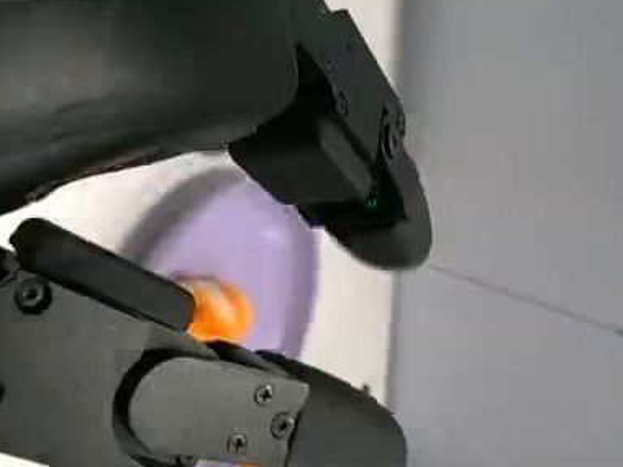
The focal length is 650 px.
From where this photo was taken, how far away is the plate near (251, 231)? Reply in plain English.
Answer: 39.4 cm from the camera.
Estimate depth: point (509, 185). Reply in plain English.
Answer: I'd estimate 56.5 cm.
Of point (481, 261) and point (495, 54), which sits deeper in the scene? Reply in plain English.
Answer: Point (481, 261) is further away.
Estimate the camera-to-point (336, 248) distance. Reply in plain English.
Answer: Roughly 54.3 cm from the viewpoint.
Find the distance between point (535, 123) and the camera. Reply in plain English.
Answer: It's 52.6 cm away.
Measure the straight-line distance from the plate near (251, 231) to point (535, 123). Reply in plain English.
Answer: They're about 26.8 cm apart.
